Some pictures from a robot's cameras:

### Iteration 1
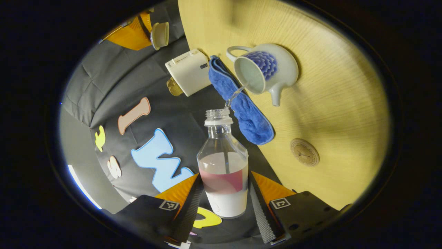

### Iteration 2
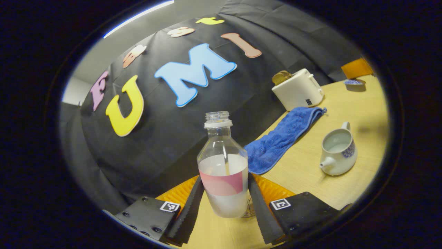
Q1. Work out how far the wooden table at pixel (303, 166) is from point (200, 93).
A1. 0.499 m

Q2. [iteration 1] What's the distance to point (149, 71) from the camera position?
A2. 0.543 m

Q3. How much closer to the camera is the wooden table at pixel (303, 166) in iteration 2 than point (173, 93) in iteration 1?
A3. 0.295 m

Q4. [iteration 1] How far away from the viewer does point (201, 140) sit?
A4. 0.505 m

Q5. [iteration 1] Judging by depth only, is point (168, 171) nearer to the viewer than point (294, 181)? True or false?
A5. False

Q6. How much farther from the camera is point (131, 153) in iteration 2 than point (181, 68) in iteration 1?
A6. 0.099 m

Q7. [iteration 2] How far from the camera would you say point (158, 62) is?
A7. 0.459 m

